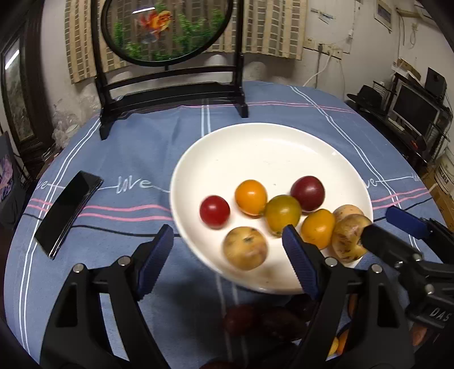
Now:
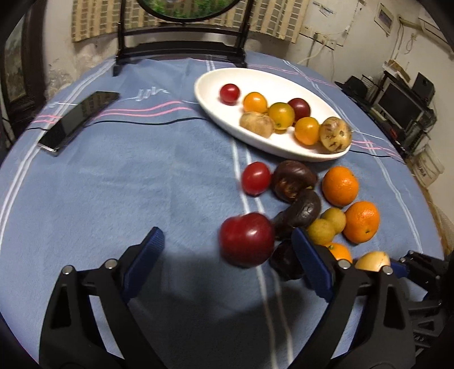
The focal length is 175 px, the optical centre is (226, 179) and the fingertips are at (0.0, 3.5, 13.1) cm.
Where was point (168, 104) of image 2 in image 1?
[144, 209]
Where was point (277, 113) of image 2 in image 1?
[276, 217]
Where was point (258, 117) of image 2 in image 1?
[246, 248]
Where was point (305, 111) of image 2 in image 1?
[316, 197]
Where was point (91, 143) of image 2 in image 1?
[76, 256]
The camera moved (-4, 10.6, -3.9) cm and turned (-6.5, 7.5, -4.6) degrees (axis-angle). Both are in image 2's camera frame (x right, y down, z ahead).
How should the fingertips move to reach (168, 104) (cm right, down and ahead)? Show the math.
Same point in image 1: (144, 209)
Lens distortion: too large to triangulate
Estimated depth ~ 21.2 cm
Right of the camera ~ -7.9 cm
Down from the camera ~ -10.2 cm
From the fingertips = (right, down, depth) - fingertips = (-7.9, -10.2, 21.2) - (0.0, 3.5, 13.1) = (-7.9, -13.7, 8.1) cm
If I closed now, would that point be between the fingertips? no
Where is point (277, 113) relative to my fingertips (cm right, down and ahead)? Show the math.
Same point in image 1: (276, 217)
Lens distortion: too large to triangulate
Estimated depth ~ 20.4 cm
Right of the camera ~ 6.4 cm
Down from the camera ~ -8.4 cm
From the fingertips = (right, down, depth) - fingertips = (6.4, -8.4, 20.4) - (0.0, 3.5, 13.1) = (6.4, -11.9, 7.3) cm
If I closed now, would that point be between the fingertips? no
